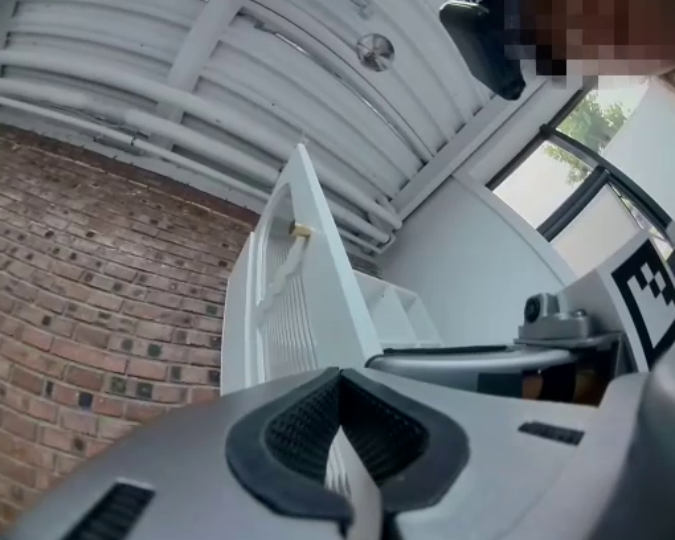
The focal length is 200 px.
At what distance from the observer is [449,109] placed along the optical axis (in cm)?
127.3

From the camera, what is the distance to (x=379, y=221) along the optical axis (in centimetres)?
174.0

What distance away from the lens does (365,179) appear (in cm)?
165.9

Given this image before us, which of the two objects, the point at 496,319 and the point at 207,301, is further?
the point at 496,319

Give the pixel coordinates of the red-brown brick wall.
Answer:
[52,283]

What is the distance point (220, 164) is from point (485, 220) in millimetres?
1786

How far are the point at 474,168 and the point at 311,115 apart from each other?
54.46 inches

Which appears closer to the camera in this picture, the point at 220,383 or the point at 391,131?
the point at 220,383

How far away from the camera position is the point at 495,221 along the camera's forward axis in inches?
46.92

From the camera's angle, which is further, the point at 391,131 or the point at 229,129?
the point at 391,131

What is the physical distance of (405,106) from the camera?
1223mm

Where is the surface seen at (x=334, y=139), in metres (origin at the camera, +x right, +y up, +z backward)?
(-0.027, 0.970, -1.335)

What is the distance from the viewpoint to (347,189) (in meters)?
1.219

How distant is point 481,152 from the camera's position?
4.454ft

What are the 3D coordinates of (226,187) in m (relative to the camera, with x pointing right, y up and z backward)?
(-0.649, 0.487, -1.045)

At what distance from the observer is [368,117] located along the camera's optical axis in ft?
4.140

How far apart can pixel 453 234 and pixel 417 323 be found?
2.713ft

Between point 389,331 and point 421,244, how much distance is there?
1031 millimetres
